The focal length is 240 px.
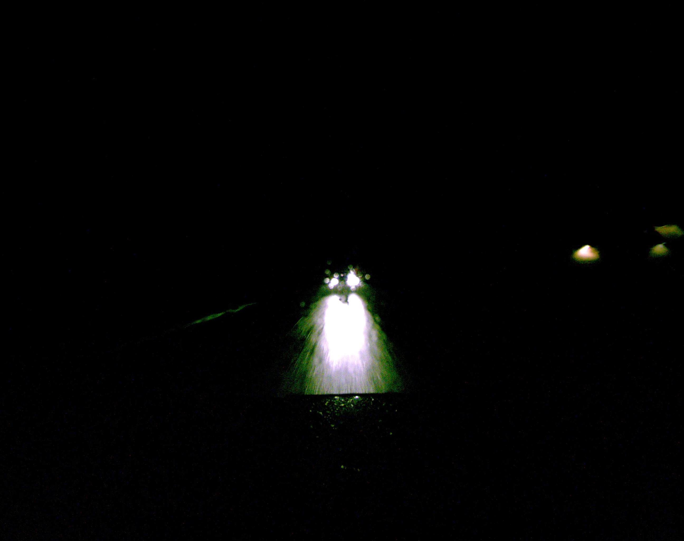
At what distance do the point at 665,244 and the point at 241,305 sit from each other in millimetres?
77480

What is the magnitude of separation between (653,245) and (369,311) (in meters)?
71.3

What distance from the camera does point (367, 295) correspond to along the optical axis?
639 inches

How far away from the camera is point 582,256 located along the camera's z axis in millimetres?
47723

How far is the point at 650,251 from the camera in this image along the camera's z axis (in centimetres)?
4739

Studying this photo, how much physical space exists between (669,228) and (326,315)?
103 metres

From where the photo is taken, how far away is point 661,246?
4733 centimetres

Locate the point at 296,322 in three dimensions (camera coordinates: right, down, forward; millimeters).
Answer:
(-1576, 1659, 8118)

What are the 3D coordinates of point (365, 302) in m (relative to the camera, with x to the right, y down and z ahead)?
(1.15, 1.56, 12.77)

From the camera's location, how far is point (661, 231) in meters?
64.4

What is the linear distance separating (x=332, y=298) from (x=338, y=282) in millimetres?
3496

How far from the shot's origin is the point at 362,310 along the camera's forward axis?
10.2m

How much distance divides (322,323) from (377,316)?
2165 millimetres

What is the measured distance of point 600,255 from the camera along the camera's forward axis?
47.7m

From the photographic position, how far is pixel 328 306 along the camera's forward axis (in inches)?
453

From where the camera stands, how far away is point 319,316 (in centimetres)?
915

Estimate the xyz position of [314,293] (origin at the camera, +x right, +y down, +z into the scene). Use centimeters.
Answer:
(-221, 159, 1857)
